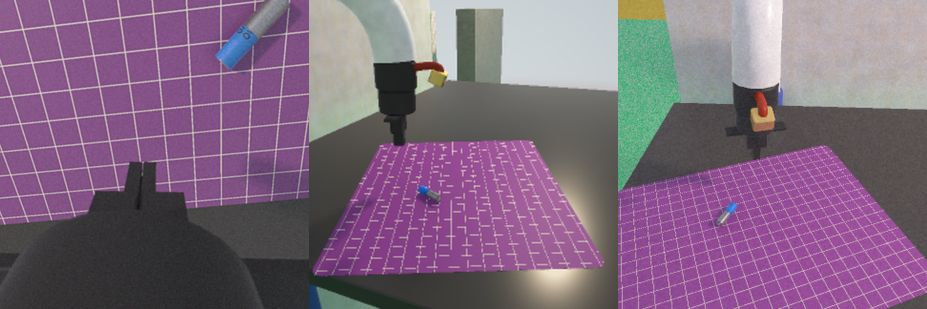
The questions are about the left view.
How far must I push the gripper forward so the fingertips line up with the battery at [253, 29] (cm)? Answer in JSON.
Answer: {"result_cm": 5.9}
how to center the jaws on the battery at [253, 29]? left or right, up or down, how much
Answer in cm. Answer in JSON. Positive means right and down.
Answer: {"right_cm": 6.6, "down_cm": -7.0}
